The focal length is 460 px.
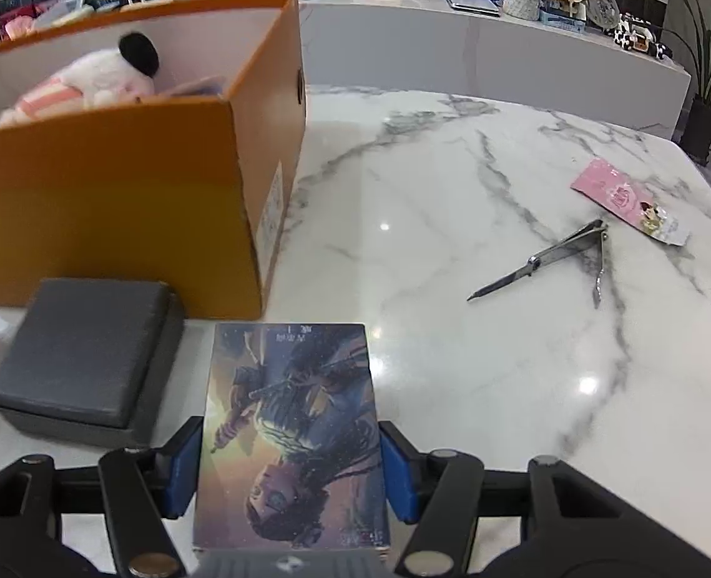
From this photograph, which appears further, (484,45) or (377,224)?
(484,45)

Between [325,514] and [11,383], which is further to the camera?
[11,383]

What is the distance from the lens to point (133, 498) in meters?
0.070

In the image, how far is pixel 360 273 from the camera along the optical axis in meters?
0.253

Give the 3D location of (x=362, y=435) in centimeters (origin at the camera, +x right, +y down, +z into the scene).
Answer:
(0.3, 4.0, 12.6)

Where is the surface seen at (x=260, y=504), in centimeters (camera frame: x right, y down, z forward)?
(-2.3, 5.4, 10.6)

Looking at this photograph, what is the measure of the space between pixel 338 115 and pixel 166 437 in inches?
11.92

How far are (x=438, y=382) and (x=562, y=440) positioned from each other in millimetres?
64

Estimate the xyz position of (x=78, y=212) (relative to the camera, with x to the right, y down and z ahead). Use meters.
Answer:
(-0.116, -0.034, 0.172)

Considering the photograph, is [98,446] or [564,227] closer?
[98,446]

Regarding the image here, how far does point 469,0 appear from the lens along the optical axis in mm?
1218

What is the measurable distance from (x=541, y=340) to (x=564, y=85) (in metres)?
1.331

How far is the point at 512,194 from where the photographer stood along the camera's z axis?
31.5 cm

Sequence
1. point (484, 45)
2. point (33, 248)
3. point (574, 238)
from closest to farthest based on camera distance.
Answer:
point (33, 248)
point (574, 238)
point (484, 45)

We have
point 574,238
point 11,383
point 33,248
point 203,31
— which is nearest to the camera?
point 11,383

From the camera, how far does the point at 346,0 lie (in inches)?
46.03

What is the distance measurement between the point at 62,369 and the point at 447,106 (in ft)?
1.266

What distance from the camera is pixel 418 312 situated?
0.772ft

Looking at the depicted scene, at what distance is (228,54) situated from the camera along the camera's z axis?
31.8 cm

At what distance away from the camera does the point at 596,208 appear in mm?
314

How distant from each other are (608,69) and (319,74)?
899 millimetres

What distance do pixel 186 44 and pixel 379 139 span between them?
0.555ft

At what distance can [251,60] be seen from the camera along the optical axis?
0.172 metres
